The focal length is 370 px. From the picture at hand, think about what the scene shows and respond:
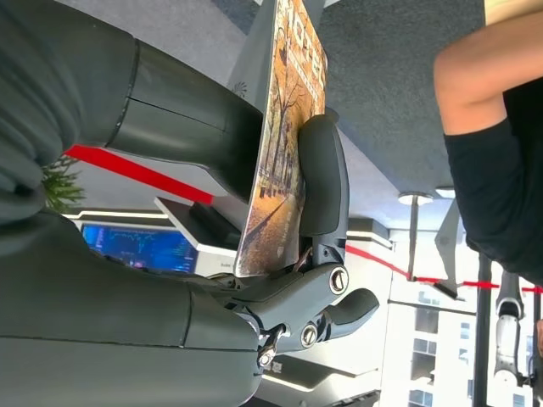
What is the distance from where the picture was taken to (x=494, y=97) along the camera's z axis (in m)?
0.521

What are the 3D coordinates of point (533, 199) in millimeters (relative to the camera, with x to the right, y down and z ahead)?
(470, -7, 620)

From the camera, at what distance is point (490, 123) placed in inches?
21.56

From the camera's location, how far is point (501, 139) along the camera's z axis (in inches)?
22.27

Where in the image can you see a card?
(282, 144)

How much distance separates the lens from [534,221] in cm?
62.2

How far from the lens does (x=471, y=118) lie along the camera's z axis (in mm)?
544

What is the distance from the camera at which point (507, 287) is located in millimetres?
1647

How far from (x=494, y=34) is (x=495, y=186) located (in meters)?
0.268

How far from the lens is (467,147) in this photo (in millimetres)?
581

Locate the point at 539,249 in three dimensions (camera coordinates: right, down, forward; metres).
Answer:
(0.491, 0.085, 0.630)

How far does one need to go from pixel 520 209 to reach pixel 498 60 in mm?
306

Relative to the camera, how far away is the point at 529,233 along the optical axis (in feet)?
2.064
